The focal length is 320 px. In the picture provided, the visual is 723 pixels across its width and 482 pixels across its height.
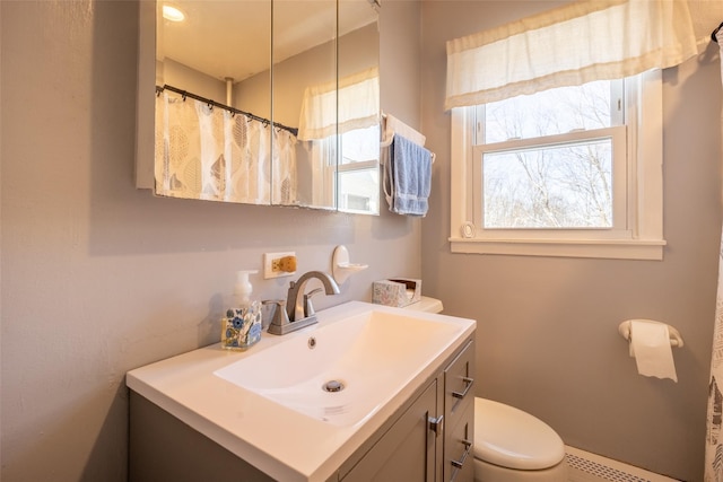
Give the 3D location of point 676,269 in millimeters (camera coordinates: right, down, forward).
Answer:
(1274, 114, 1284)

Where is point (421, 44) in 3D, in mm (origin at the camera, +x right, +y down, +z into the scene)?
(356, -1156, 1865)

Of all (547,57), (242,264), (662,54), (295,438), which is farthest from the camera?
(547,57)

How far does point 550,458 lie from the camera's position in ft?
3.47

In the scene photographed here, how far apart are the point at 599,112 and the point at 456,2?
0.96 m

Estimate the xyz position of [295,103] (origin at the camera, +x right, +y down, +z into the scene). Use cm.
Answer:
(-21, -43, 99)

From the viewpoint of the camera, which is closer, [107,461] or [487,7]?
[107,461]

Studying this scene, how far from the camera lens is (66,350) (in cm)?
59

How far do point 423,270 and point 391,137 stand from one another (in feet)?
2.74

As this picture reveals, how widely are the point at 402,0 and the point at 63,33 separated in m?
1.62

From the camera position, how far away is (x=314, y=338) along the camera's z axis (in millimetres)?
900

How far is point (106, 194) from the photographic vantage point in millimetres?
629

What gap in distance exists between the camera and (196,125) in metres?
0.74

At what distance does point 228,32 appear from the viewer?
804mm

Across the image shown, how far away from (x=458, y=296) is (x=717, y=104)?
1.30 metres

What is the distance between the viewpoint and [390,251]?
5.22 feet

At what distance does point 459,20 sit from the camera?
5.71 feet

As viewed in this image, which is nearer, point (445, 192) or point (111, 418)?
point (111, 418)

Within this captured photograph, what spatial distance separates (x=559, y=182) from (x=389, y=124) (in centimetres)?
90

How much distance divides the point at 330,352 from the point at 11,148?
0.81 m

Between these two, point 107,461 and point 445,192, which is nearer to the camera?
point 107,461

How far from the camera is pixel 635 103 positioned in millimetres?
1370

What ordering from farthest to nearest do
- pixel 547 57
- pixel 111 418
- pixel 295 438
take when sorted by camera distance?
pixel 547 57, pixel 111 418, pixel 295 438
